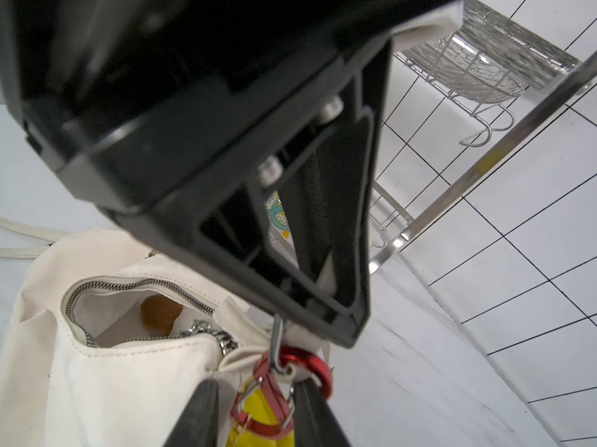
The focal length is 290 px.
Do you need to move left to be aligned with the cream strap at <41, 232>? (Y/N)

Y.

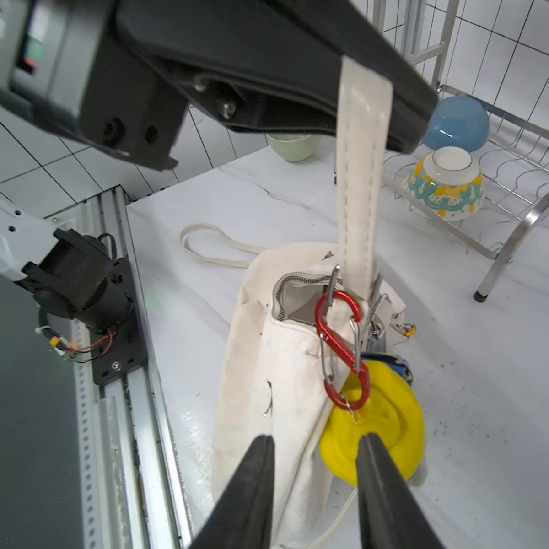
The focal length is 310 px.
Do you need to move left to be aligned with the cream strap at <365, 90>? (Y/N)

N.

